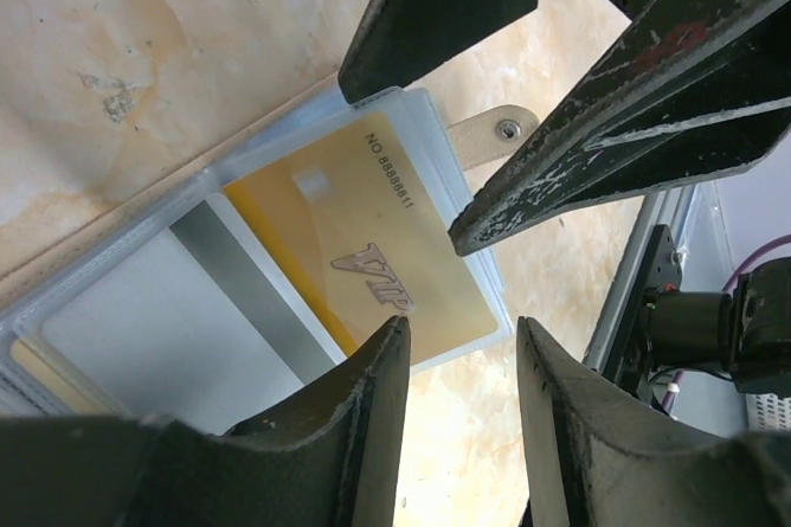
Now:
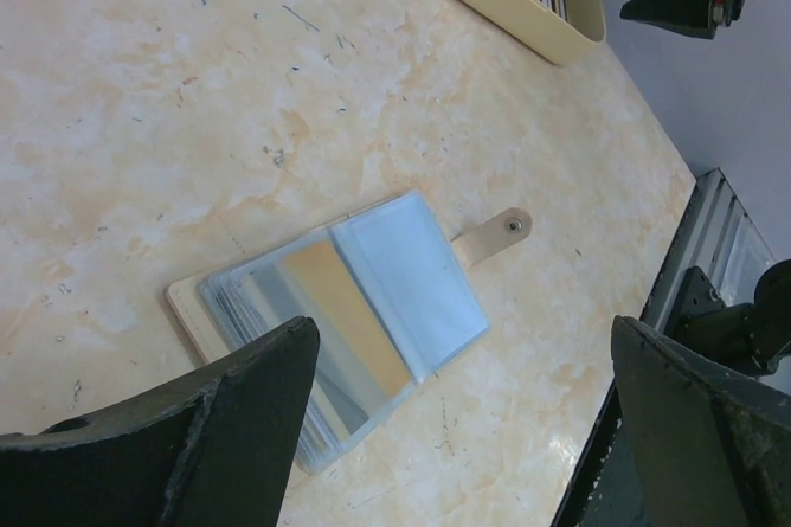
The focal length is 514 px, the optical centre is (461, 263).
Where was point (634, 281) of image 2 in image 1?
[607, 249]
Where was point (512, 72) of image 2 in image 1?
out of view
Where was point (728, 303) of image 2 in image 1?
[681, 264]
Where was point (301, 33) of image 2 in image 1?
out of view
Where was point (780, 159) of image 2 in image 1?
hidden
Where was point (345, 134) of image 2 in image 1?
[256, 44]
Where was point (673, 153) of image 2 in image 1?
hidden
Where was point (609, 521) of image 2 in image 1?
out of view
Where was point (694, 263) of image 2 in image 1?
[661, 219]
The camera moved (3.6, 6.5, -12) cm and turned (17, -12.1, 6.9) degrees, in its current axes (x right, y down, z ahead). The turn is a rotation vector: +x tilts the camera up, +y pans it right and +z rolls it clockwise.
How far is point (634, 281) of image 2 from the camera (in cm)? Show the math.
In image 1: (607, 249)
Lens distortion: small
Without the rotation = (607, 249) rotated by (-17, 12.1, -6.9) degrees = (748, 384)
Shift in x = 748 - 634 = 114 px
Pixels from centre = 748 - 461 = 287 px
Depth = (focal length * move right - pixels from centre * move ahead) / shift = (514 * 3.6 - 287 * (-12)) / 114 = (1850.4 - (-3444)) / 114 = 5294.4 / 114 = 46.4 cm
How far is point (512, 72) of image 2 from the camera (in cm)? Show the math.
In image 1: out of view, so can't triangulate
Depth ~ 43.8 cm
